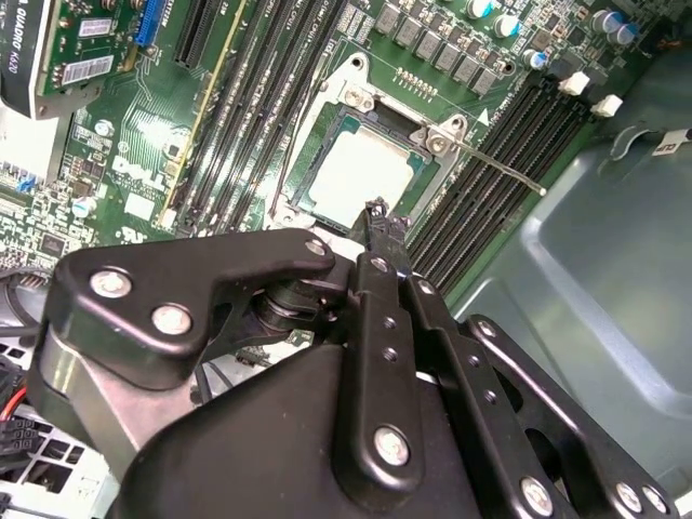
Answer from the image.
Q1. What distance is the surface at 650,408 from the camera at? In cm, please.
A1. About 13.7 centimetres.

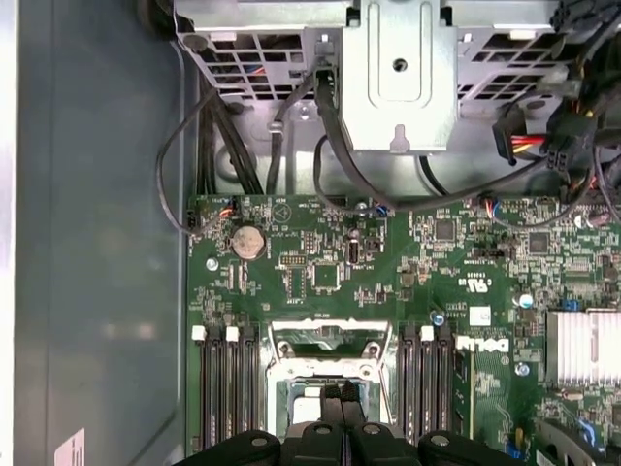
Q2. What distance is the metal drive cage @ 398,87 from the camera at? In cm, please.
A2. About 16.0 centimetres.

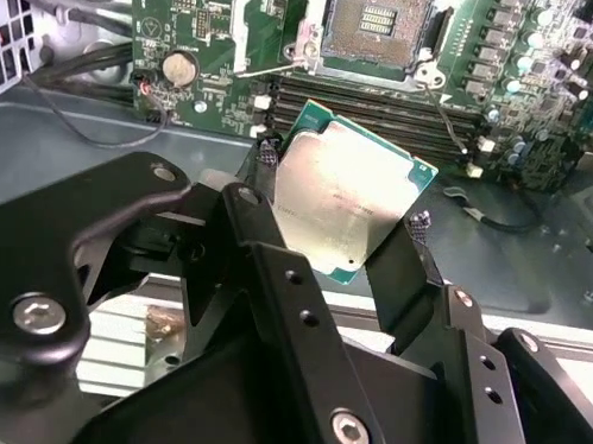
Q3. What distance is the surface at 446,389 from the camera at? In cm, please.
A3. About 9.1 centimetres.

